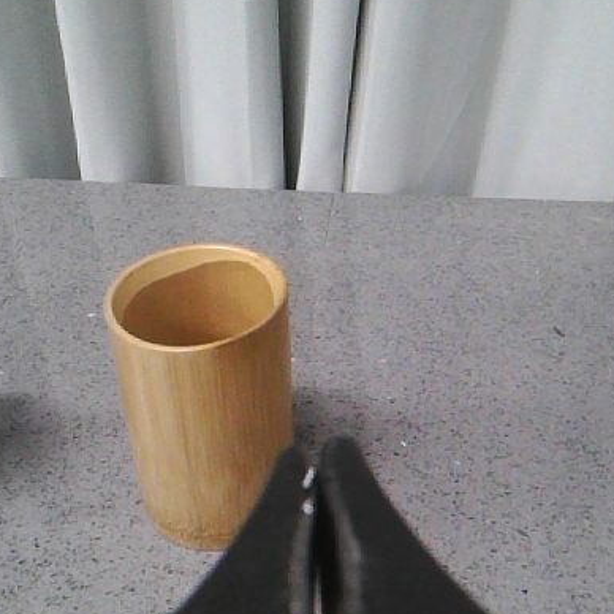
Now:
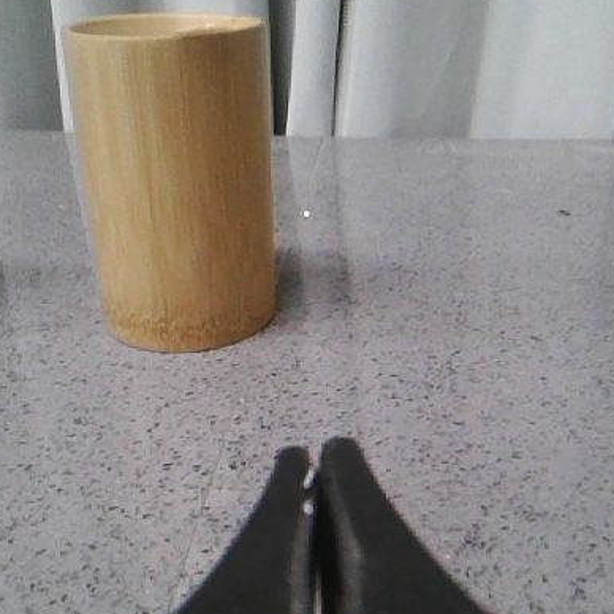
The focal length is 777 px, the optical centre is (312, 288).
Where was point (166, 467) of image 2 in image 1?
out of view
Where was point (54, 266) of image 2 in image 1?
[93, 415]
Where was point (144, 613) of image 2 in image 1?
out of view
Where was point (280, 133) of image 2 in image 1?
[292, 190]
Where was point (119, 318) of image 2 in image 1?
[159, 521]
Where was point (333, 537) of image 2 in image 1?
on the gripper
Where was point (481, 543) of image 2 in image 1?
out of view
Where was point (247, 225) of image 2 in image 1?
[271, 455]
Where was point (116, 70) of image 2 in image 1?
[157, 369]
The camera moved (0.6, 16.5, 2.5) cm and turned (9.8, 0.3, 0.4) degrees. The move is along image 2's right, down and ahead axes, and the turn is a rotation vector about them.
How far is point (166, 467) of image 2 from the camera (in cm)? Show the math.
Match in image 1: out of view, so can't triangulate
Estimated depth ≈ 26.2 cm
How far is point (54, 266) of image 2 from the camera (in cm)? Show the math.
Match in image 1: (93, 415)
Lens distortion: small
Corrected for the turn = (93, 415) rotated by (-9.8, -0.3, -0.4) degrees = (80, 559)
Parallax in y = 559 − 266 = 293 px
Pixels from centre = 559 − 288 = 271 px
Depth = (focal length × move down − pixels from centre × move ahead) / parallax = (777 × 16.5 − 271 × 2.5) / 293 = (12820.5 − 677.5) / 293 = 12143 / 293 = 41.4 cm
